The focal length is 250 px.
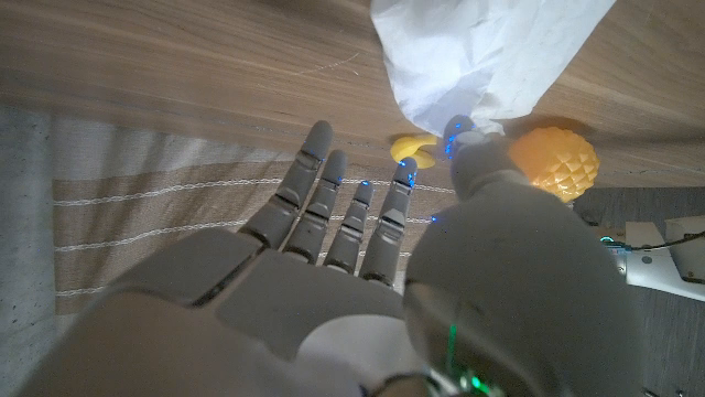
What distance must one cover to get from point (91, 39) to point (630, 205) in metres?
2.39

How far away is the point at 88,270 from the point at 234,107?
2.106 feet

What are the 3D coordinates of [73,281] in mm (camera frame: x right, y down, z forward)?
(-726, 176, 632)

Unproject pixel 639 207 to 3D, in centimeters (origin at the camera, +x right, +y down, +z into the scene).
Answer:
(179.9, 0.3, 156.9)

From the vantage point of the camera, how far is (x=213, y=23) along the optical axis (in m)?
0.18

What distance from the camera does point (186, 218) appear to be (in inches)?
26.96

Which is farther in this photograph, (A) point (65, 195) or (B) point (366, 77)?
(A) point (65, 195)

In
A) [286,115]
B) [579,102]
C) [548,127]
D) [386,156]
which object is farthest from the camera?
[386,156]

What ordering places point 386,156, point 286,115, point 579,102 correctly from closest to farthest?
1. point 579,102
2. point 286,115
3. point 386,156

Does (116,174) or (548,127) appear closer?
(548,127)

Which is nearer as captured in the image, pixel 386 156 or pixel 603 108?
pixel 603 108

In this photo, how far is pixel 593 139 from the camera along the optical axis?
12.42 inches

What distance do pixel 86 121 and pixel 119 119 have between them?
17.2 cm

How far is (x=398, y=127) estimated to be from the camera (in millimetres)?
362

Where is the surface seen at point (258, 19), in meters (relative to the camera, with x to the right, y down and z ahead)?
(-0.068, -0.120, 0.170)

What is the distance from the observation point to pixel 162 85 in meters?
0.31

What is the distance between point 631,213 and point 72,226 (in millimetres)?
2642

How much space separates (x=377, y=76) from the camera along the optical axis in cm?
22.7

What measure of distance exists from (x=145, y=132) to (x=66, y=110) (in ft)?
0.45

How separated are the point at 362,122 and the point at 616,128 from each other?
294 millimetres

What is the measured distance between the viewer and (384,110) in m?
0.31

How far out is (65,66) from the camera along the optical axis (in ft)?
0.96

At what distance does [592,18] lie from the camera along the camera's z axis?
131mm
